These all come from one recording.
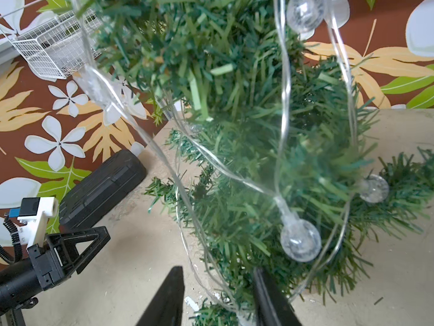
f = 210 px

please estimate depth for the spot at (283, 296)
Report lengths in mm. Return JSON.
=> {"value_mm": 75}
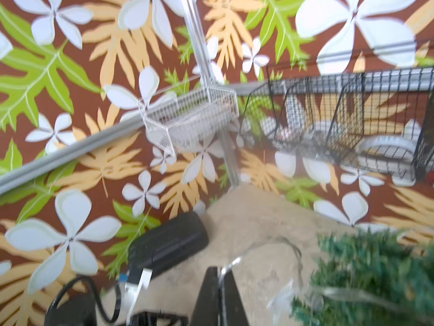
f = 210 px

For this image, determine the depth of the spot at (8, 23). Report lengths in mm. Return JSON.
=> {"value_mm": 435}
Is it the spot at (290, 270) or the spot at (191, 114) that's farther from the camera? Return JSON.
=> {"value": "spot at (191, 114)"}
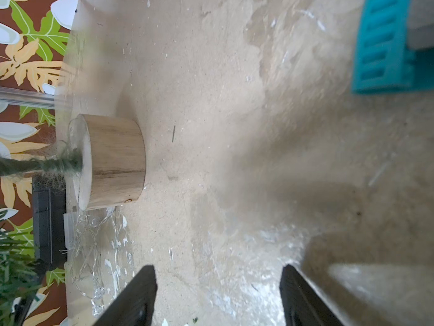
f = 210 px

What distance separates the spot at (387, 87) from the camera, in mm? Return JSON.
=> {"value_mm": 69}
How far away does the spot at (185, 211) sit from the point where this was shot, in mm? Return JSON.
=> {"value_mm": 169}
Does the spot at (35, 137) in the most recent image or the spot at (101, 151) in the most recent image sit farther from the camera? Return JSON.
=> {"value": "spot at (35, 137) in the most recent image"}
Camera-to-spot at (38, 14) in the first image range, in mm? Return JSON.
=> {"value_mm": 537}
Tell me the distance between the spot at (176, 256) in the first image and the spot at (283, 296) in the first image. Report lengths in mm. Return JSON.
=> {"value_mm": 379}
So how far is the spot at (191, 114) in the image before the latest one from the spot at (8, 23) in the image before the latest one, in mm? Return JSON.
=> {"value_mm": 448}
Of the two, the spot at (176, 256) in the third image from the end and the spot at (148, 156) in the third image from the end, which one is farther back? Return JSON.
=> {"value": "spot at (148, 156) in the third image from the end"}
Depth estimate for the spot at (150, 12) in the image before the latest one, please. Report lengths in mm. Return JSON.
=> {"value_mm": 607}
